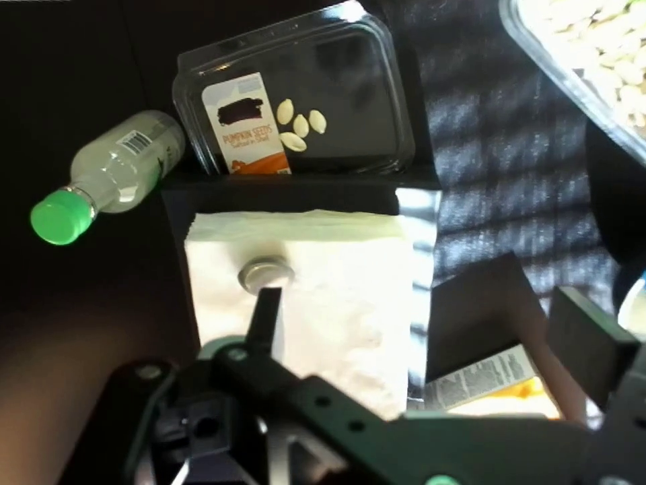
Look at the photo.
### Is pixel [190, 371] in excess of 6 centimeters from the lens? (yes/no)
yes

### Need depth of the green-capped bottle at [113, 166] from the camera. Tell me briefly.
From where the picture was taken, the green-capped bottle at [113, 166] is about 31.2 centimeters away.

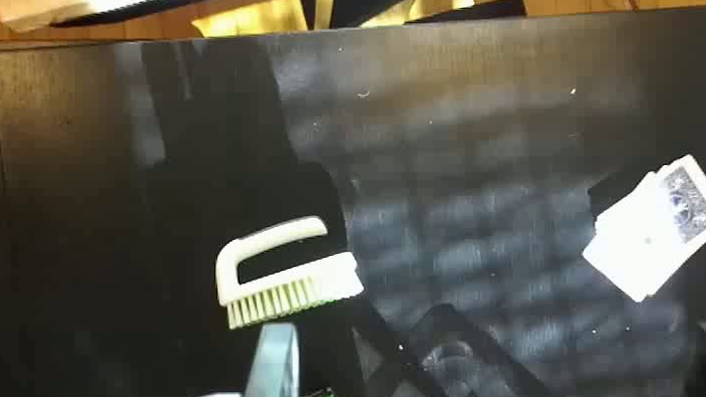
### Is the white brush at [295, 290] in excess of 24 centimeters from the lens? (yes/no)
yes

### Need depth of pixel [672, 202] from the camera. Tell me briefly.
From where the picture was taken, pixel [672, 202] is about 58.3 centimeters away.

